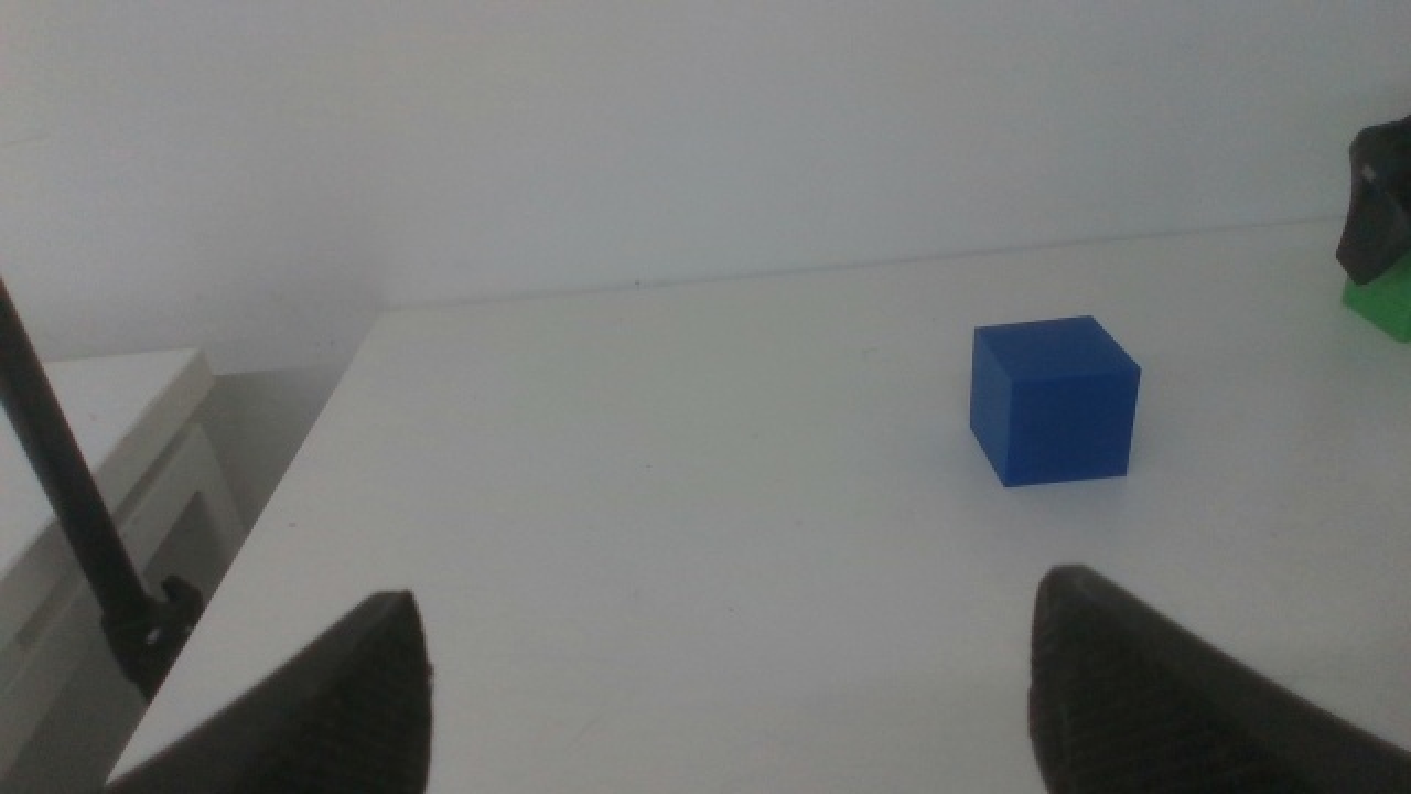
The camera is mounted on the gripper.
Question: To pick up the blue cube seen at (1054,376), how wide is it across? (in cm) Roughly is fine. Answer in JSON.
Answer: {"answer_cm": 7}

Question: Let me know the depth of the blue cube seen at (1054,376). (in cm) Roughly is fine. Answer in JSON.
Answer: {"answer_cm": 38}

